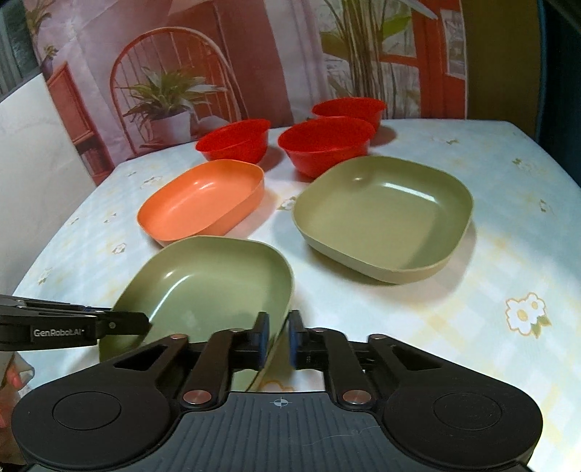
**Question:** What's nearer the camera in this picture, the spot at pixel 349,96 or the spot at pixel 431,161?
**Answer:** The spot at pixel 431,161

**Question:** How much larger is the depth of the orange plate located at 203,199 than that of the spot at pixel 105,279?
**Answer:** 2.1 inches

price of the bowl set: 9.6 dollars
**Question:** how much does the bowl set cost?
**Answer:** the bowl set costs 9.6 dollars.

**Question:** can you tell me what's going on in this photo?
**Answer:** a black robot gripper is at a table with a floral cloth, where several colorful bowls are laid out.

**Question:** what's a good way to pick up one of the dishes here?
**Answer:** grip it gently by the rim

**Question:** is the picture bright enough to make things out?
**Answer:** yes, it's well lit

